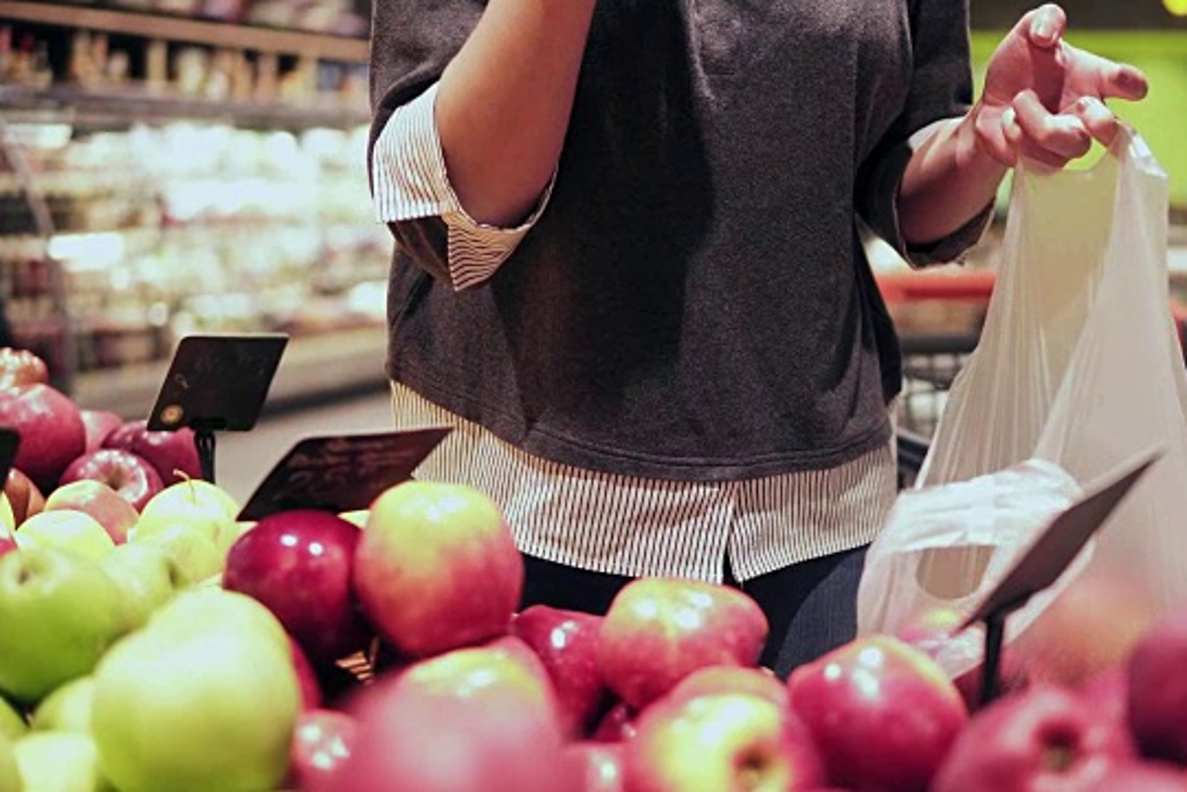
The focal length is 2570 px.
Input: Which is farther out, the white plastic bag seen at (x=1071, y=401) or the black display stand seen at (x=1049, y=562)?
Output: white plastic bag
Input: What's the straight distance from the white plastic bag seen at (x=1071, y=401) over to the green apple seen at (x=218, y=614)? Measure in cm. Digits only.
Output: 51.2
